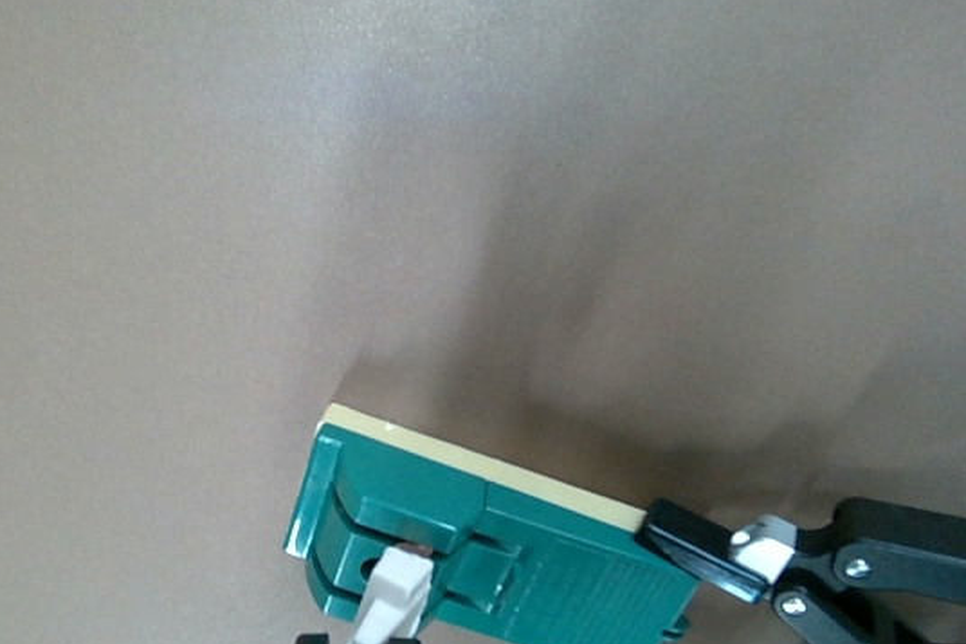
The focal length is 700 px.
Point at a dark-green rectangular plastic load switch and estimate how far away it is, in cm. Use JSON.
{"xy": [541, 569], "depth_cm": 19.7}
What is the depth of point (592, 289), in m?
0.20
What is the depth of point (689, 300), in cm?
19.5
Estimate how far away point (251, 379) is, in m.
0.22
